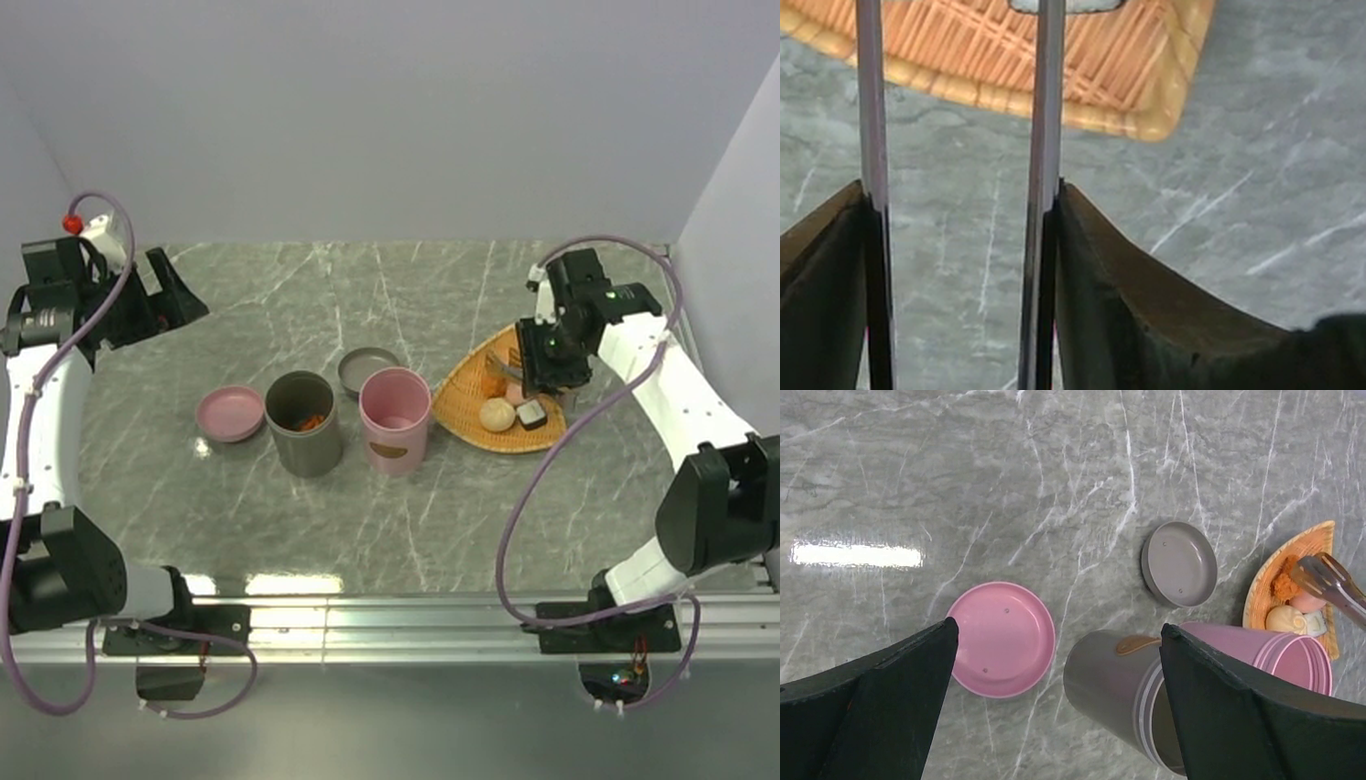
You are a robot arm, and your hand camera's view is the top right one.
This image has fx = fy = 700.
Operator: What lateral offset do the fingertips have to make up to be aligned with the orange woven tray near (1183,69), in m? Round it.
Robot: Right 0.07 m
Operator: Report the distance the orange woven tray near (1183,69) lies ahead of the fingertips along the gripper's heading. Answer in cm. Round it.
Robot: 8 cm
